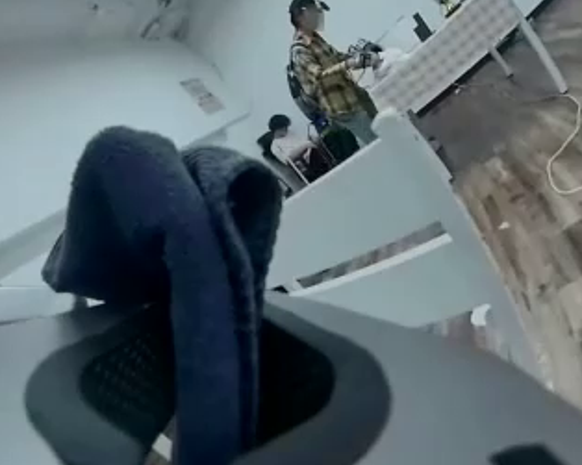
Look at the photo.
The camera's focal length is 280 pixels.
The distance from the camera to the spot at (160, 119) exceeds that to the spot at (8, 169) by 44in.
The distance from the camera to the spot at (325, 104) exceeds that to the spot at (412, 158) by 59in.
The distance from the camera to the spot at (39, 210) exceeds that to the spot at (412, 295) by 39in.
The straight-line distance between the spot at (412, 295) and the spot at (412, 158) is 6in.
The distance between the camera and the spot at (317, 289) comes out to 15in.
